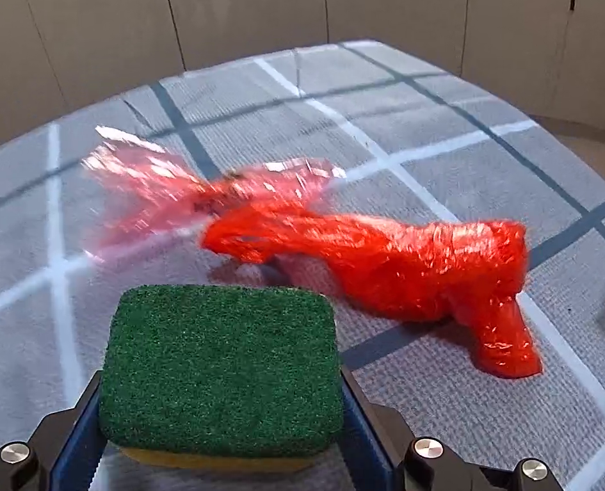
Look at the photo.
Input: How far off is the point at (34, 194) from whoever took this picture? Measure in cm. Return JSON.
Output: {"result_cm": 23.5}
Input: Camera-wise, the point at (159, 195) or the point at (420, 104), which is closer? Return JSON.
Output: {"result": "point at (159, 195)"}
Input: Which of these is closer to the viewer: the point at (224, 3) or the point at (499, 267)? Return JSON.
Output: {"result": "point at (499, 267)"}
